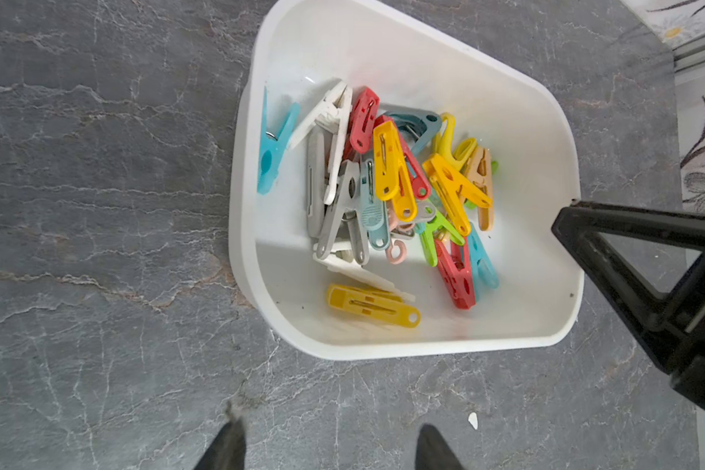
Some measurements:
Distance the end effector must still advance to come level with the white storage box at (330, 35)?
0.167 meters
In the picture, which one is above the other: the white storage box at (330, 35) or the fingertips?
the white storage box at (330, 35)
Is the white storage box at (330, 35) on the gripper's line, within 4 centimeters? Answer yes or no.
no
